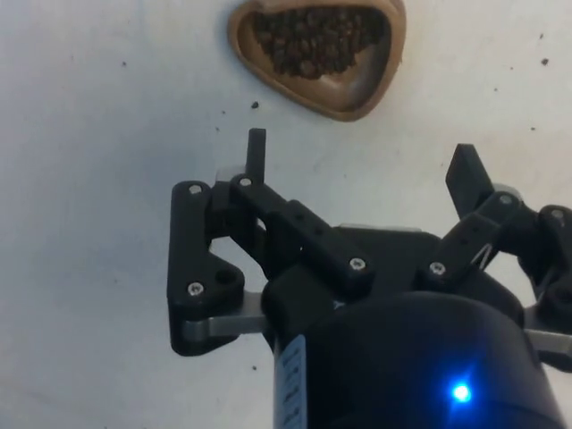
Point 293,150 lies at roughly 360 mm from the camera.
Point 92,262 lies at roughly 428 mm from the camera.
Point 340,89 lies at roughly 321 mm from the camera.
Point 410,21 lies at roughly 306 mm from the camera.
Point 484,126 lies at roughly 346 mm from the camera.
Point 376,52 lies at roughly 308 mm from the camera.
